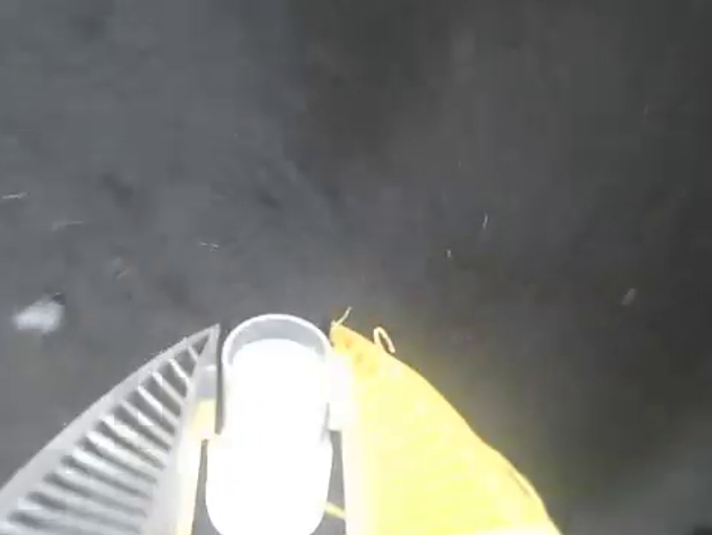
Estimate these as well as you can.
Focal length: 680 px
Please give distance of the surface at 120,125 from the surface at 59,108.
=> Around 1.5 cm.
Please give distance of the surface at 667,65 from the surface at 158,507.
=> Around 15.8 cm.
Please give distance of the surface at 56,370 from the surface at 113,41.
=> Around 10.2 cm.
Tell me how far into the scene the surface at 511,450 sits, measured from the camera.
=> Around 23.4 cm.
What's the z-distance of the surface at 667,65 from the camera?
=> Around 17.6 cm.
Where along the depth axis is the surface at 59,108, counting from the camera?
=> Around 16.4 cm.
